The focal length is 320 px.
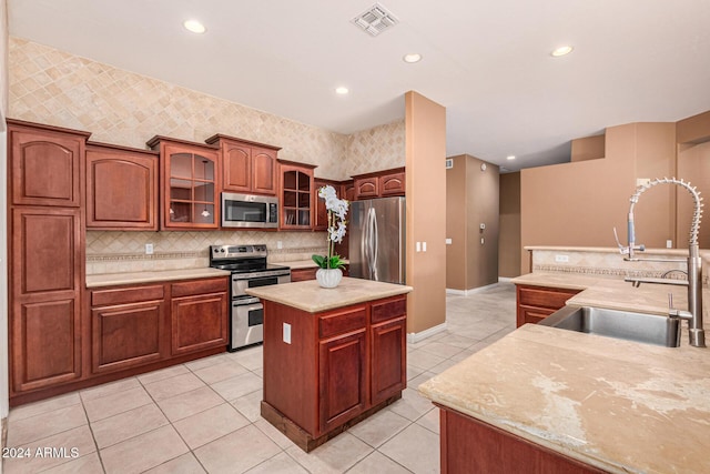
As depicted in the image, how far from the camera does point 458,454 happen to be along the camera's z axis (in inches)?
33.9

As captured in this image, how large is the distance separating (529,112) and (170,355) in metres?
5.29

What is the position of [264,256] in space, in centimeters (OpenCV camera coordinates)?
(-121, 27, 432)

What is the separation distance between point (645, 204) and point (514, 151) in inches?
93.1

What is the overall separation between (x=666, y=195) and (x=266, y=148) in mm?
5773

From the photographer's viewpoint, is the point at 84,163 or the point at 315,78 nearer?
the point at 84,163

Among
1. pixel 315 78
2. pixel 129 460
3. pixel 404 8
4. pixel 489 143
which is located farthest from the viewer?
pixel 489 143

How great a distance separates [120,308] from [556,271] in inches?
162

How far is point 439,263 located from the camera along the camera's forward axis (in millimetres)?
4223

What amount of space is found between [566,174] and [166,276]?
6100 mm

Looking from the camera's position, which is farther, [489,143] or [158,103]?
[489,143]

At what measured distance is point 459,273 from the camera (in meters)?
6.81

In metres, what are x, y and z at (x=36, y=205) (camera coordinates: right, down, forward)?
(-2.44, -0.24, 2.47)

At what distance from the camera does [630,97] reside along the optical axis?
3928mm

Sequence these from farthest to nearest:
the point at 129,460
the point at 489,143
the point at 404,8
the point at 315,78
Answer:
1. the point at 489,143
2. the point at 315,78
3. the point at 404,8
4. the point at 129,460

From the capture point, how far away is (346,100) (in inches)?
160

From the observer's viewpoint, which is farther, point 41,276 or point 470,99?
point 470,99

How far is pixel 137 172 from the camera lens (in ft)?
10.2

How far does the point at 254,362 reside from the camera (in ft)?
10.7

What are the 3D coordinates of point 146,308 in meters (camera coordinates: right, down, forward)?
(-1.91, 0.65, 2.95)

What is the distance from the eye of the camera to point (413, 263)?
379 centimetres

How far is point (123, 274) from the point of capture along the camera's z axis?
10.3ft

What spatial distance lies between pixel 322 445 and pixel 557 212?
5488 mm
